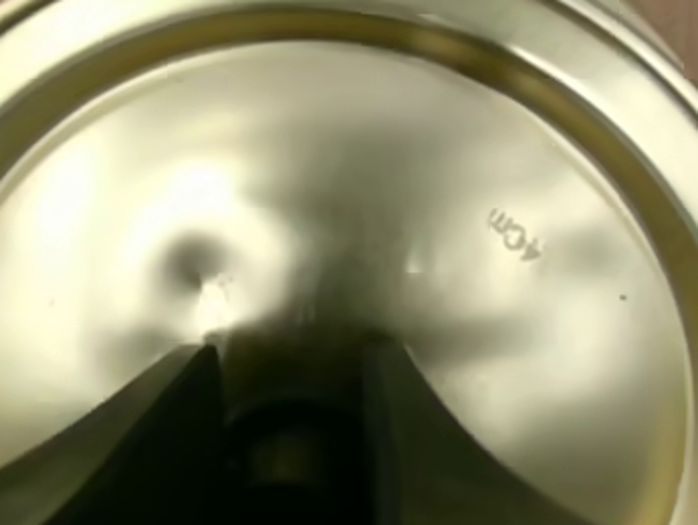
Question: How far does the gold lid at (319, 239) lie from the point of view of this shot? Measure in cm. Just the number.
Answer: 13.7

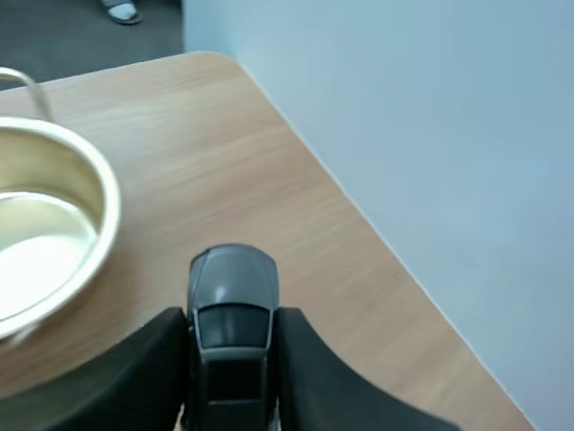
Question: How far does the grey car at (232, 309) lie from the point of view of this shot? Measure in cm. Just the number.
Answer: 10.7

